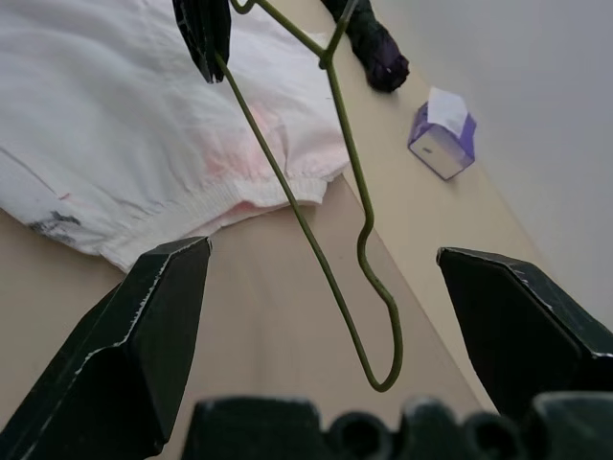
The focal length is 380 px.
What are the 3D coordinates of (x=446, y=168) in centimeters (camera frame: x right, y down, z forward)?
(22.6, -9.3, 60.2)

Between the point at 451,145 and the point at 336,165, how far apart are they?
0.267 meters

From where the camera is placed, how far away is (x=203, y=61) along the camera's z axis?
0.817 feet

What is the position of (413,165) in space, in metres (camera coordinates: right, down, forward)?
(0.166, -0.093, 0.575)

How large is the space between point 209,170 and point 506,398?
0.298 meters

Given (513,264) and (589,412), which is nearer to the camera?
(589,412)

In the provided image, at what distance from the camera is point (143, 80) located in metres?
0.354

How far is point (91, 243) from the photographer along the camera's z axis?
0.241 m

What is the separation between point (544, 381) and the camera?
6.4 cm

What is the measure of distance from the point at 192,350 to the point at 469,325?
64 millimetres

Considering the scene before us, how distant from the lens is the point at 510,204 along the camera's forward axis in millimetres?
713

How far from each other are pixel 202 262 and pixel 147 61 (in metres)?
0.343

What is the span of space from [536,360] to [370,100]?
0.581 meters

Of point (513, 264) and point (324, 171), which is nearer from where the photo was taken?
point (513, 264)

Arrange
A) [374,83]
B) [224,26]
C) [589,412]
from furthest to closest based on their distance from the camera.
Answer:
[374,83] → [224,26] → [589,412]

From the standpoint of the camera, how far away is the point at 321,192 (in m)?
0.377

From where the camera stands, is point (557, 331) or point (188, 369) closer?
point (557, 331)

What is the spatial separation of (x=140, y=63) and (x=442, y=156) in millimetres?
440

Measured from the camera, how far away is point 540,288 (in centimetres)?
6.8

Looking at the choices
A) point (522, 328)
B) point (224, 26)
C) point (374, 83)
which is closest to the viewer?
point (522, 328)

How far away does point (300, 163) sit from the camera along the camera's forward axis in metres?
0.390

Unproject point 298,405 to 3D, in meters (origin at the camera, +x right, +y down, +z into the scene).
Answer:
(-0.001, 0.024, 0.051)

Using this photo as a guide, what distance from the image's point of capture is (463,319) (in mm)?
91
